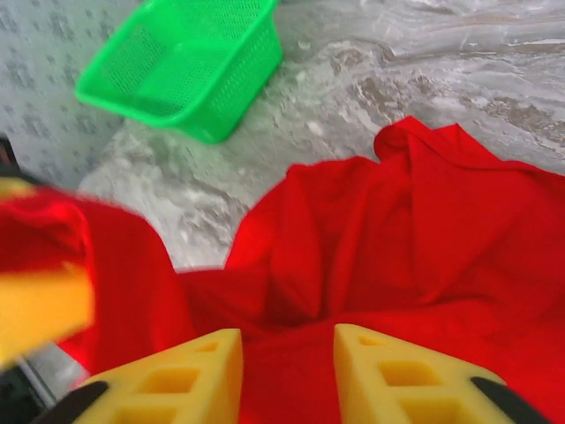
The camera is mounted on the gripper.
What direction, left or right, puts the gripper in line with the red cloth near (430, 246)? Right
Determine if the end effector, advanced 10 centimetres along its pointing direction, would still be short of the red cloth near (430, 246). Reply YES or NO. YES
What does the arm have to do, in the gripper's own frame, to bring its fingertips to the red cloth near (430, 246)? 11.1 centimetres right / 6.3 centimetres down / 15.5 centimetres forward
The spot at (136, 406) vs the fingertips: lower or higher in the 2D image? Lower
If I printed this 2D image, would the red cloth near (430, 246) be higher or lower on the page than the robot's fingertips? Higher
